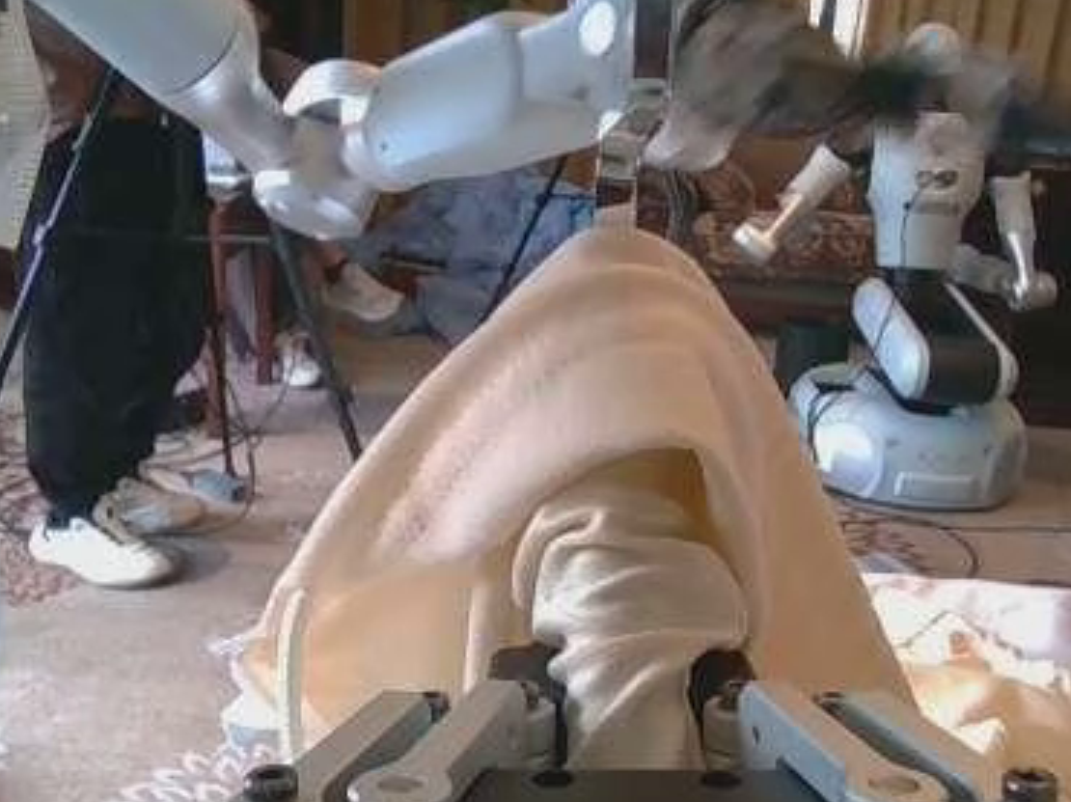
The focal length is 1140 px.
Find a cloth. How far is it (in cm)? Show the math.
Pixel: (120, 302)
Edges: (33, 301), (198, 345)
Size in the image = sqrt((198 - 33)^2 + (345 - 301)^2) = 171 px
True size: about 29.2 cm
Distance from the camera = focal length * true size / size in the image = 1140 * 29.2 / 171 = 194.7 cm
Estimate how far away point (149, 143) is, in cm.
178.6
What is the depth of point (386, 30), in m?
4.673
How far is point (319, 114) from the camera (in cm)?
69.0
